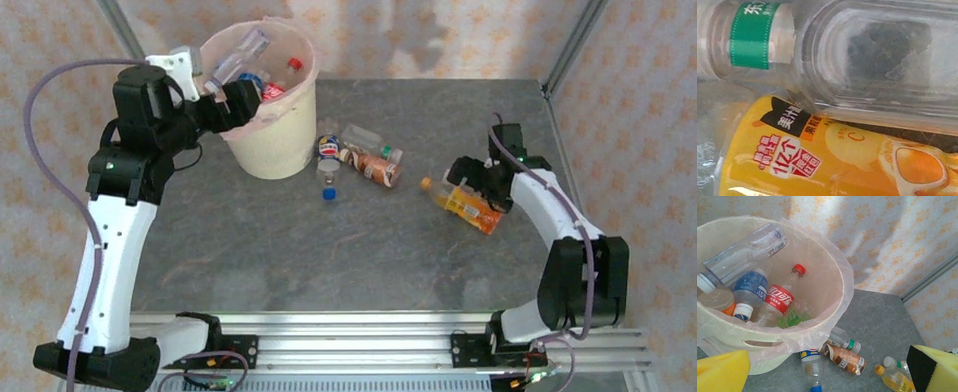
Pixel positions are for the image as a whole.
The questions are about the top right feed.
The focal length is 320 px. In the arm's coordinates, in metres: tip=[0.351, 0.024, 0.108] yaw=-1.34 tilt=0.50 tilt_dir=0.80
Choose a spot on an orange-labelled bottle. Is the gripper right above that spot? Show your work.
Orange-labelled bottle: at (845, 181)
Where the gripper would land: (825, 157)
Gap right in the picture: about 0.007 m
Gap up in the picture: about -0.008 m
Picture right, in the arm's axes = (cos(yaw), sin(yaw)) = (cos(-1.34), sin(-1.34)) = (0.229, -0.973)
Picture up, in the arm's axes = (-sin(yaw), cos(yaw)) = (0.973, 0.229)
Move = gap right * picture right + gap up * picture up = 0.007 * (0.229, -0.973) + (-0.008) * (0.973, 0.229) = (-0.006, -0.009) m
New position = tip + move = (0.351, 0.024) + (-0.006, -0.009) = (0.345, 0.015) m
Distance to move = sqrt((-0.006)^2 + (-0.009)^2) = 0.011 m
Lined up (within 0.02 m)? 0.011 < 0.02, so yes
